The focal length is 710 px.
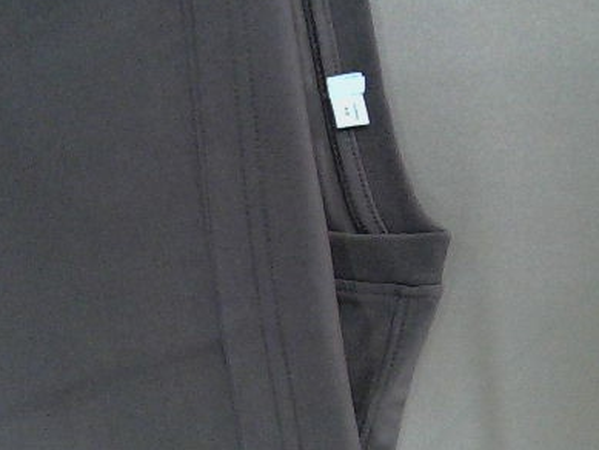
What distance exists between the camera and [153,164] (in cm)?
25.8

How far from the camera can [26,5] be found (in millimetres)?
265

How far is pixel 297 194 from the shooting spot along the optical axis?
252mm

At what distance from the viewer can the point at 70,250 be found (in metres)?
0.26

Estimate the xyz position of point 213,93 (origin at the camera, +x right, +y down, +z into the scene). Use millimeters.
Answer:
(-31, -47, 258)

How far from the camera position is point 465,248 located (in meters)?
0.25

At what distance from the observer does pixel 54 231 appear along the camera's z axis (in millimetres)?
258

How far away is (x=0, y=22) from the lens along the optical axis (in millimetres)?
265

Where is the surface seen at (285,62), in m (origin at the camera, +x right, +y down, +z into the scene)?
(-0.005, -0.057, 0.256)

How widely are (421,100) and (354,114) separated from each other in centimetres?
2.4

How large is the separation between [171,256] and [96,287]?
3.0 centimetres

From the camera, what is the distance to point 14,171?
0.26 m

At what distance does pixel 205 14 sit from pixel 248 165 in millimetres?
57

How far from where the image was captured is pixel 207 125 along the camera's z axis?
0.844 ft

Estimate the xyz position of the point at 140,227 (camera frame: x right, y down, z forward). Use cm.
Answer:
(-5.8, 0.1, 25.6)

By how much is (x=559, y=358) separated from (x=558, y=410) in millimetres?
18

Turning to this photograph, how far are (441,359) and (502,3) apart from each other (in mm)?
127

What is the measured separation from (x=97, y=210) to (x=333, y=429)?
116 mm
